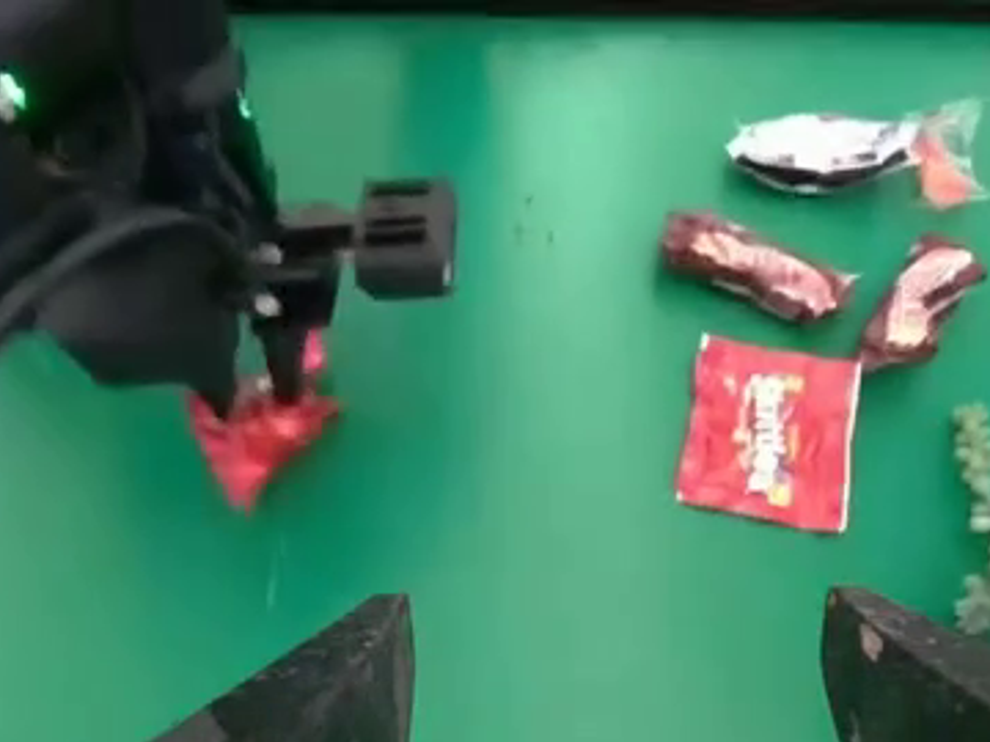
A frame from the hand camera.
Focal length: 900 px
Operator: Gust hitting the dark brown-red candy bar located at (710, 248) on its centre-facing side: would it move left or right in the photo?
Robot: right
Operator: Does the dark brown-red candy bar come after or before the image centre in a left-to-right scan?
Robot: after
